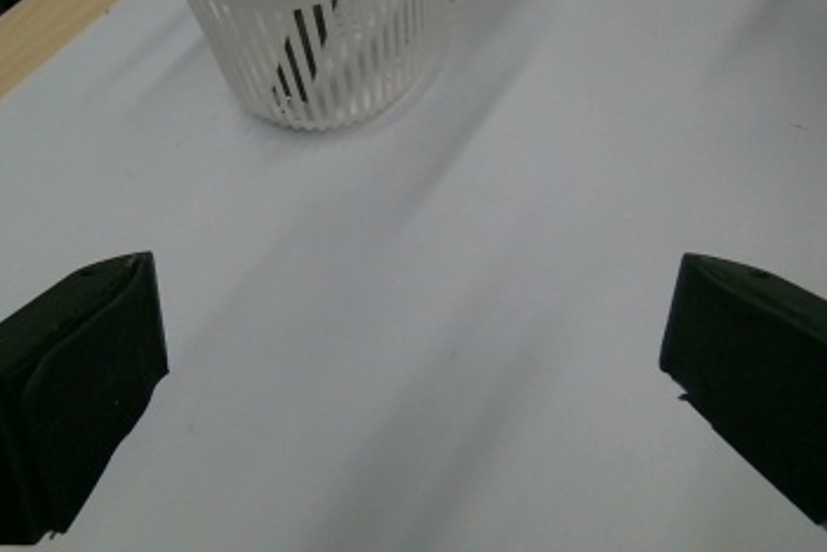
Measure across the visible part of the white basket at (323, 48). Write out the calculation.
Actual span ≈ 10.9 cm
Opposite edges: (217, 57), (429, 57)
Span in pixels = 429 − 217 = 212 px
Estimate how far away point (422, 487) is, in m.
0.192
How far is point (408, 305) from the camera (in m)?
0.223
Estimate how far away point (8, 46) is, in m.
0.350
